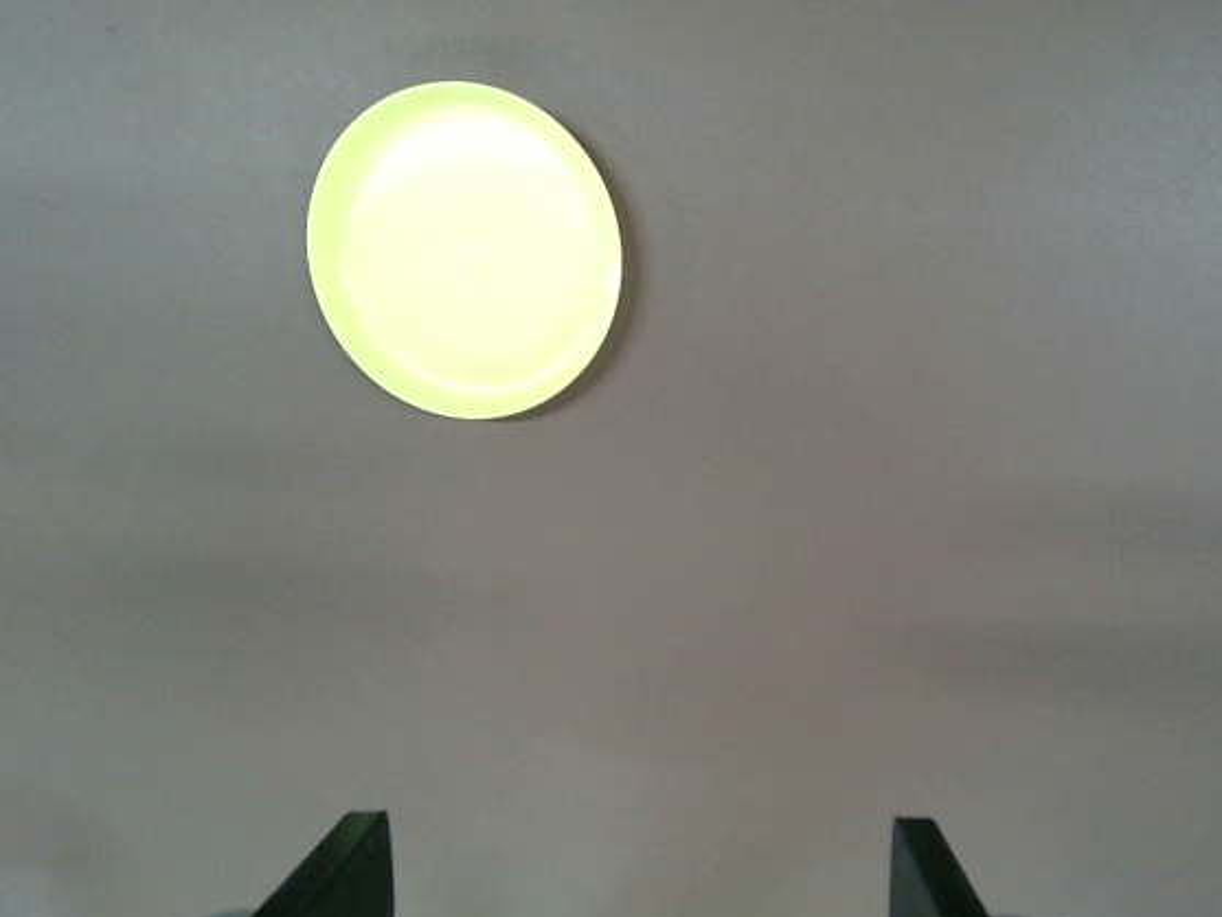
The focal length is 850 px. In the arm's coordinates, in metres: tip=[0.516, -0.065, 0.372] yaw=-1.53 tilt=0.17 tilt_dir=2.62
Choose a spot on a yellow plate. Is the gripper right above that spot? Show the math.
Yellow plate: at (466, 248)
Going straight down, the gripper lands at: (739, 470)
Gap right in the image ≈ -0.160 m
Gap up in the image ≈ 0.133 m
Image right, in the arm's axes = (cos(yaw), sin(yaw)) = (cos(-1.53), sin(-1.53)) = (0.041, -0.999)
Image up, in the arm's axes = (-sin(yaw), cos(yaw)) = (0.999, 0.041)
Move = gap right * image right + gap up * image up = -0.160 * (0.041, -0.999) + 0.133 * (0.999, 0.041) = (0.126, 0.165) m
New position = tip + move = (0.516, -0.065) + (0.126, 0.165) = (0.642, 0.100) m
Distance to move = sqrt(0.126^2 + 0.165^2) = 0.208 m
Lined up (within 0.02 m)? 0.208 >= 0.02, so no
